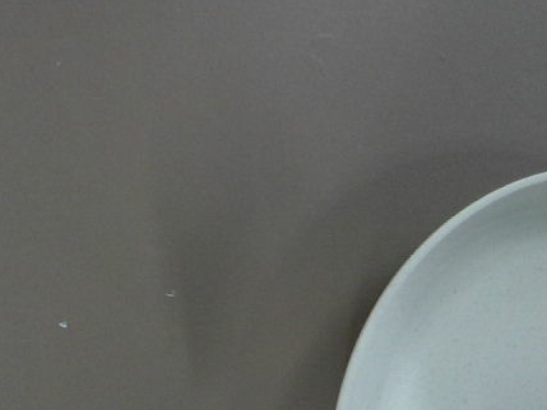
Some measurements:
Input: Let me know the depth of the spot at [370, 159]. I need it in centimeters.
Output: 22.1cm, roughly.
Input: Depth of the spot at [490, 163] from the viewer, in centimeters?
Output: I'd say 23.4cm.
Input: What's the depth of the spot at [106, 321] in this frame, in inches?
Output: Maybe 7.6in.
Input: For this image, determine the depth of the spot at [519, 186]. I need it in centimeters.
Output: The spot at [519, 186] sits about 20.8cm away.
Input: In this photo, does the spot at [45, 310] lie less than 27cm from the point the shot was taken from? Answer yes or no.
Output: Yes
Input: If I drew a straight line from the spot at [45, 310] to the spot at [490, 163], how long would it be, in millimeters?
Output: My estimate is 170mm.
